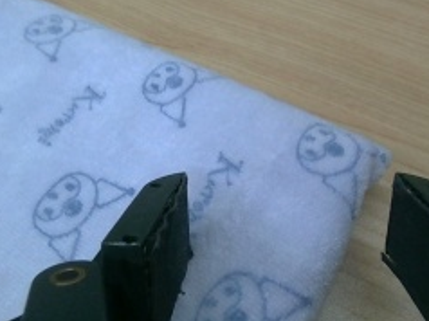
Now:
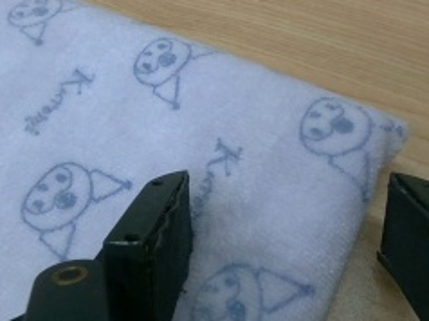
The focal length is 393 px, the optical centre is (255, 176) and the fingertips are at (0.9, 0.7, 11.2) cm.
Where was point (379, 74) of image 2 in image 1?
[366, 103]
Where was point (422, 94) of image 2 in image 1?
[405, 124]
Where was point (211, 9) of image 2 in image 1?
[213, 34]
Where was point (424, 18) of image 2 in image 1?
[409, 53]
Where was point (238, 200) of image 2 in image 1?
[238, 208]
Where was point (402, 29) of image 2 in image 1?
[389, 62]
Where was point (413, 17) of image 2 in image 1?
[399, 51]
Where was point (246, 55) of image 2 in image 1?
[245, 79]
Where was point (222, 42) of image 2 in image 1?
[223, 65]
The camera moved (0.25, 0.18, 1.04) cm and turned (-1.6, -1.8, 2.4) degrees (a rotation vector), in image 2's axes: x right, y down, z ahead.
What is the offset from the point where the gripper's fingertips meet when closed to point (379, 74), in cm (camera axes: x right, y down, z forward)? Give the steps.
In image 1: (366, 103)
Lens distortion: small
Without the rotation = (366, 103) rotated by (1.6, 1.8, -2.4) degrees = (377, 86)
Parallax in y = 86 − 74 = 12 px
Pixels from centre = 86 − 176 = -90 px
Depth = (focal length × move down − pixels from centre × move ahead) ÷ parallax = (393 × 0.18 − (-90) × 1.04) ÷ 12 = (70.74 − (-93.6)) ÷ 12 = 164.34 ÷ 12 = 13.7 cm
Right of the camera = (x − centre x) × depth ÷ focal length = (379 − 255) × 13.7 ÷ 393 = 4.3 cm
Down from the camera = (y − centre y) × depth ÷ focal length = (74 − 176) × 13.7 ÷ 393 = -3.6 cm
Offset = (right, down, depth) − fingertips = (4.3, -3.6, 13.7) − (0.9, 0.7, 11.2) = (3.4, -4.3, 2.5) cm
Between the fingers? no
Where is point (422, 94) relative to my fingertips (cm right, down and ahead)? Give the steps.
In image 1: (405, 124)
Lens distortion: small
Without the rotation = (405, 124) rotated by (1.6, 1.8, -2.4) degrees = (417, 105)
Parallax in y = 105 − 94 = 11 px
Pixels from centre = 105 − 176 = -71 px
Depth = (focal length × move down − pixels from centre × move ahead) ÷ parallax = (393 × 0.18 − (-71) × 1.04) ÷ 11 = (70.74 − (-73.84)) ÷ 11 = 144.58 ÷ 11 = 13.1 cm
Right of the camera = (x − centre x) × depth ÷ focal length = (422 − 255) × 13.1 ÷ 393 = 5.6 cm
Down from the camera = (y − centre y) × depth ÷ focal length = (94 − 176) × 13.1 ÷ 393 = -2.7 cm
Offset = (right, down, depth) − fingertips = (5.6, -2.7, 13.1) − (0.9, 0.7, 11.2) = (4.7, -3.4, 1.9) cm
Between the fingers? no
